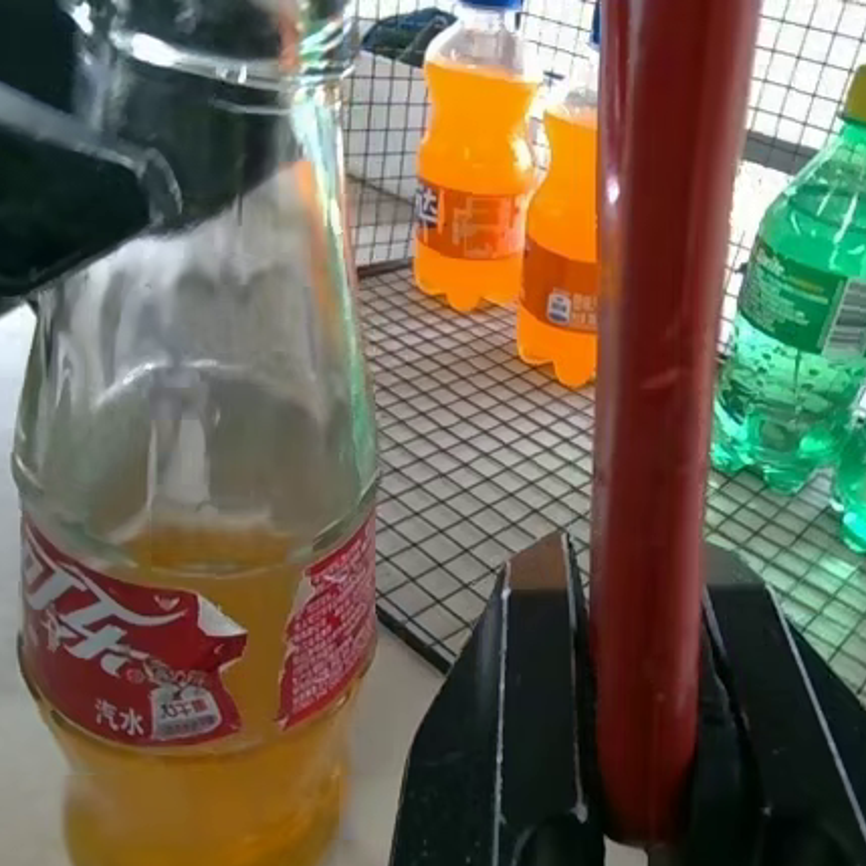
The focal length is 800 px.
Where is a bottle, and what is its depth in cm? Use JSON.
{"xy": [196, 546], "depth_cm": 12.2}
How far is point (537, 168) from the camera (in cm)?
41.4
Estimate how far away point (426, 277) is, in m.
0.462
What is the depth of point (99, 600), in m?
0.124
